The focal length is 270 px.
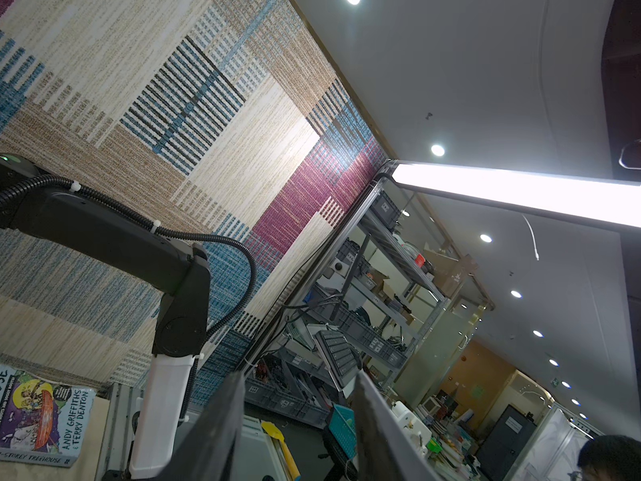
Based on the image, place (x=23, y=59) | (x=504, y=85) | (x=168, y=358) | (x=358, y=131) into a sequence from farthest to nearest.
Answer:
(x=504, y=85)
(x=358, y=131)
(x=23, y=59)
(x=168, y=358)

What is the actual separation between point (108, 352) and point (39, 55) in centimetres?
59.4

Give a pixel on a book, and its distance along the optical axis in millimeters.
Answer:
(18, 412), 424 millimeters

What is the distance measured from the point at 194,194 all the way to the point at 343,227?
445 mm

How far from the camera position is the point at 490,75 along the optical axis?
1.719 m

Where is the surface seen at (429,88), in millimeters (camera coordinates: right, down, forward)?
(807, -1072, 2075)

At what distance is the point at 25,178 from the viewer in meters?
0.249

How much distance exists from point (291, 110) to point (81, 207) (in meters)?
0.512

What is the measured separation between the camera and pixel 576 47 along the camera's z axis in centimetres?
137.2

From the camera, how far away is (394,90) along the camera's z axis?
231.5cm

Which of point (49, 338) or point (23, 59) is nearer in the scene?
point (23, 59)

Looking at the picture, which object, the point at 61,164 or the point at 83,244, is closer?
the point at 83,244

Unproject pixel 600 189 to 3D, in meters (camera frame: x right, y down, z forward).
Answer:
(0.447, -0.077, 0.475)

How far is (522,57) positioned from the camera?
1529 mm

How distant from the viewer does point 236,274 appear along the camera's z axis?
73.0 cm

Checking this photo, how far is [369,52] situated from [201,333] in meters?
2.401

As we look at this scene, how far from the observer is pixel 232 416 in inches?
2.76

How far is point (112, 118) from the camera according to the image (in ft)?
1.610
